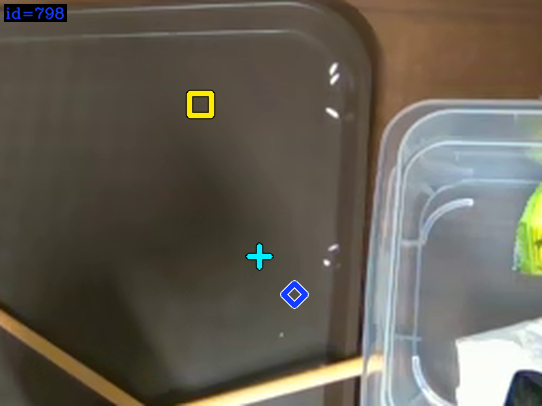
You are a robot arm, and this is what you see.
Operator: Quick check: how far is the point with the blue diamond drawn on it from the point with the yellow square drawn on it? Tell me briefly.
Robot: It comes to 11.8 centimetres.
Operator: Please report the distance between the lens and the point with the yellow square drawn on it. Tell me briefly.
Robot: Somewhere near 39.4 centimetres.
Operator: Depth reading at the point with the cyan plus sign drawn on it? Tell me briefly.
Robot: That's 37.3 centimetres.
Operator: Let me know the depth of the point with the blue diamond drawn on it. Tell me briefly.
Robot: 36.6 centimetres or so.
